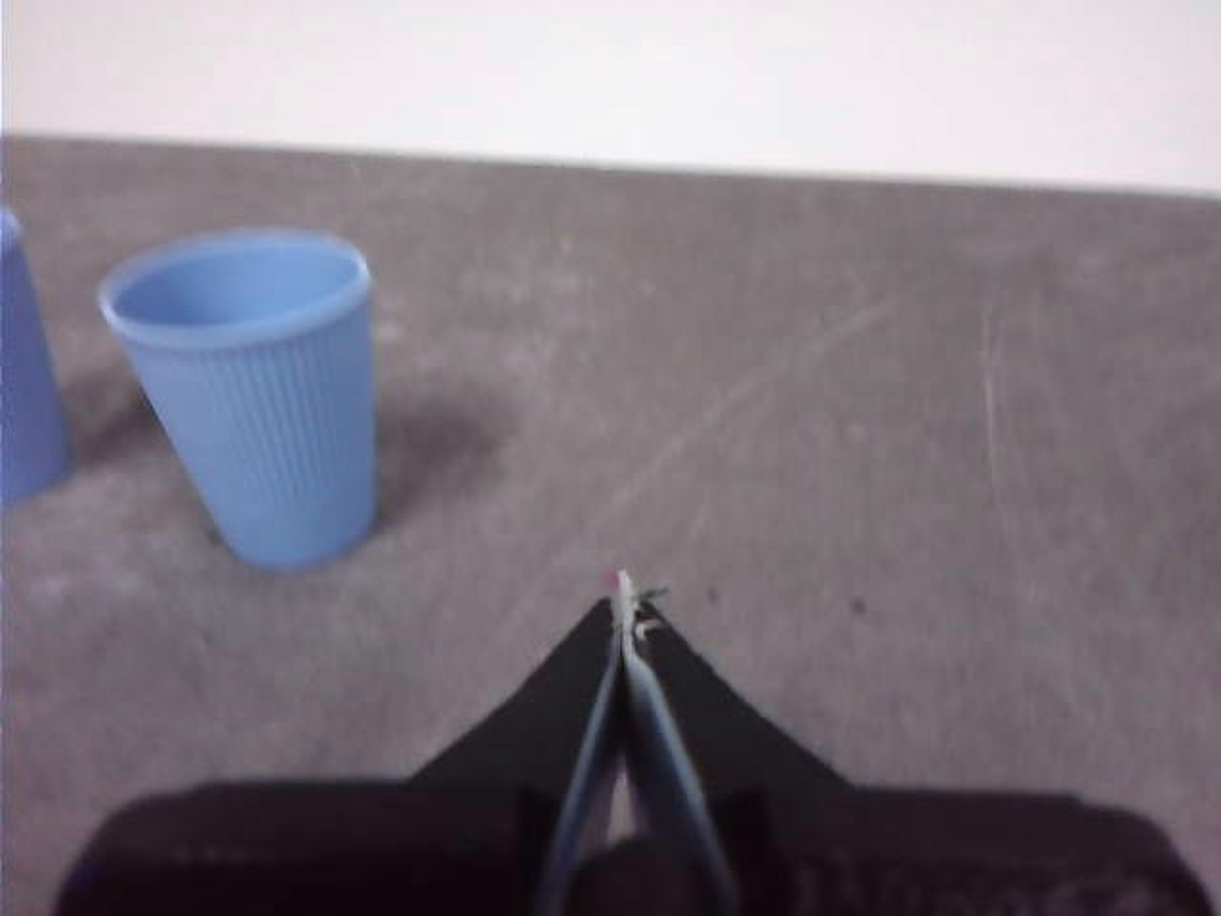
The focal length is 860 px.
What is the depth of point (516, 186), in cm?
67.7
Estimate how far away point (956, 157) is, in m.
0.693
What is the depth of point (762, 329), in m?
0.484
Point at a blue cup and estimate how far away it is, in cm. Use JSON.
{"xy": [260, 453], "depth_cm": 28.8}
